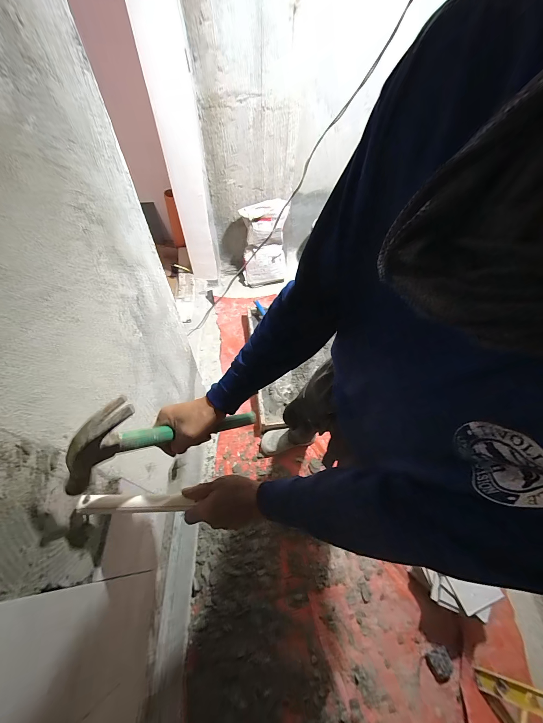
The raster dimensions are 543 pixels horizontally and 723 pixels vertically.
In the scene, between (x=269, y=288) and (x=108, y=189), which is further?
(x=269, y=288)

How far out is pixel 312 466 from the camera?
1321mm

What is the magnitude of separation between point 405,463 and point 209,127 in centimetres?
176.2

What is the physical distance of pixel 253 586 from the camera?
1090 mm

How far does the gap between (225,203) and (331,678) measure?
88.47 inches

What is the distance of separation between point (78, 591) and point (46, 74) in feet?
2.242

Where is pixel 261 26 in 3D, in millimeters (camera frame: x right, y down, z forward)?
(-39, -1360, 1150)

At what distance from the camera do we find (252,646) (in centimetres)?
100.2

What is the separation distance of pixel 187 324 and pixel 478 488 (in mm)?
1648

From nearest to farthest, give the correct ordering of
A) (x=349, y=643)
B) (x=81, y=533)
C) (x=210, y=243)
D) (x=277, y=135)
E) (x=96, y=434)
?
(x=96, y=434), (x=81, y=533), (x=349, y=643), (x=277, y=135), (x=210, y=243)

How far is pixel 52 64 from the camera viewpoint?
0.380 meters

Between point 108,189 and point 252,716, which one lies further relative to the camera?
point 252,716

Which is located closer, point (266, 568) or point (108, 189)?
point (108, 189)

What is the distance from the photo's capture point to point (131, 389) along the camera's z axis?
0.600 meters

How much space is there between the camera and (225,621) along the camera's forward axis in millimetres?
1027

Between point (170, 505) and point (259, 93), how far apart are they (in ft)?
5.727

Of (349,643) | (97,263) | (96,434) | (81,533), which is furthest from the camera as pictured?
(349,643)

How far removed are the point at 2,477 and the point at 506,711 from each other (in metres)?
1.661

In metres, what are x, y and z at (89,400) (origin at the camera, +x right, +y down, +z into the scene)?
(-0.289, 0.063, 0.450)

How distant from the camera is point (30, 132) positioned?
34.0 centimetres

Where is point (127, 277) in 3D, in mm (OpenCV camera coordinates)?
(-299, -175, 587)

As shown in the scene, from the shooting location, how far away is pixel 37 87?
35.0cm

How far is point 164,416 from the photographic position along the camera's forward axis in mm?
420
